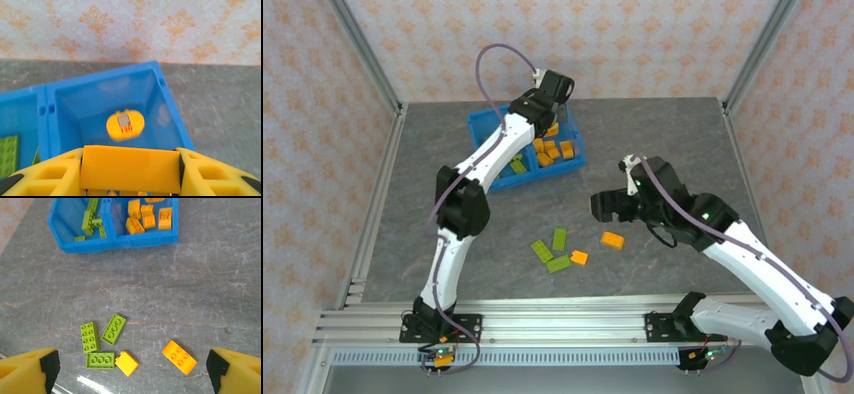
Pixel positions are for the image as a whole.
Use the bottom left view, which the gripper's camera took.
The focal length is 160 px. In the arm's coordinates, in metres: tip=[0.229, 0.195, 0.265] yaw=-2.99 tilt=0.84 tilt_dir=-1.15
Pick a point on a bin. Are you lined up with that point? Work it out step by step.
Bin: pixel (118, 241)
Going straight down, the gripper lands at: (166, 353)
Offset right in the picture ≈ -0.092 m
Offset up in the picture ≈ 0.250 m
Picture right, in the arm's axes = (cos(yaw), sin(yaw)) = (cos(-2.99), sin(-2.99)) = (-0.989, -0.151)
Picture up, in the arm's axes = (-sin(yaw), cos(yaw)) = (0.151, -0.989)
Move = offset right × picture right + offset up × picture up = -0.092 × (-0.989, -0.151) + 0.250 × (0.151, -0.989) = (0.129, -0.233) m
Target = tip + move = (0.229, 0.195) + (0.129, -0.233) = (0.358, -0.038) m
Length of the move = √(0.129² + (-0.233)²) = 0.266 m
Lined up (within 0.02 m)? 0.266 ≥ 0.02, so no
